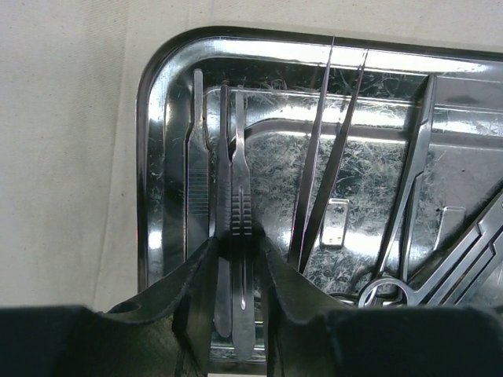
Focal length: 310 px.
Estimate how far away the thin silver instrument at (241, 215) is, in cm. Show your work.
Physical size ≈ 13.5 cm
Edges: (239, 91), (244, 359)
Apparent size = √((244 - 239)² + (359 - 91)²) = 268 px
Distance = focal length · physical size / apparent size = 310 · 13.5 / 268 = 15.6 cm
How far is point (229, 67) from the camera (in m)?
0.131
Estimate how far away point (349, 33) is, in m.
0.131
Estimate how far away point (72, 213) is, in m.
0.145
